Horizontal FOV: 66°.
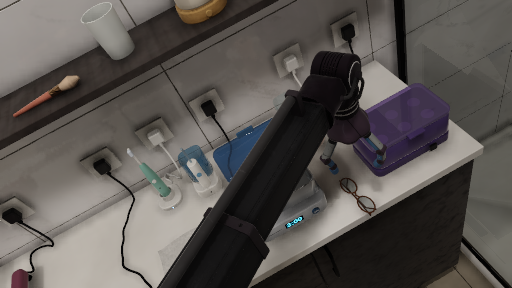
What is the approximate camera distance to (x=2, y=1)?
2.617ft

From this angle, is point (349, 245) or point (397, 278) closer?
point (349, 245)

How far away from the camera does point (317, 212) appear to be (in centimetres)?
99.0

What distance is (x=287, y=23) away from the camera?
1.09 metres

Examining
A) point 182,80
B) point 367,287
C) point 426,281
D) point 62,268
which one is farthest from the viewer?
point 426,281

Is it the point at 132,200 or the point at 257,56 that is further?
the point at 132,200

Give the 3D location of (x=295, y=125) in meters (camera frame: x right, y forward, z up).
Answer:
(0.060, 0.610, 0.028)

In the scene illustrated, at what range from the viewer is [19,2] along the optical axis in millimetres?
810

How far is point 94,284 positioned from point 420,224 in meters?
0.94

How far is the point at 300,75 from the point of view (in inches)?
48.05

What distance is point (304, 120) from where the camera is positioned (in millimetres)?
611

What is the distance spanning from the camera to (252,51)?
3.607 ft

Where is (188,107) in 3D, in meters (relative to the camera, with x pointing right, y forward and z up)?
(-0.192, 1.134, 0.104)

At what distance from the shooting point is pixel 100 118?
104.7cm

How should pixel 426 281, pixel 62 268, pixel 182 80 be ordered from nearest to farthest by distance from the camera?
pixel 182 80, pixel 62 268, pixel 426 281

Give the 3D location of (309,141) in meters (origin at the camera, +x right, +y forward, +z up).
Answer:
(0.082, 0.609, 0.004)

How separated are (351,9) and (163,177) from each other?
2.488 feet

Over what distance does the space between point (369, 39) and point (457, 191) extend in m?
0.52

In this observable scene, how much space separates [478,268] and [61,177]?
1.56m

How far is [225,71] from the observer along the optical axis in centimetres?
110.6

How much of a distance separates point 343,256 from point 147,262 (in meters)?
0.54

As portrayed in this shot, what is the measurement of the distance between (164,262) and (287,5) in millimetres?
753

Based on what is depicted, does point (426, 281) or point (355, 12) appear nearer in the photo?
point (355, 12)
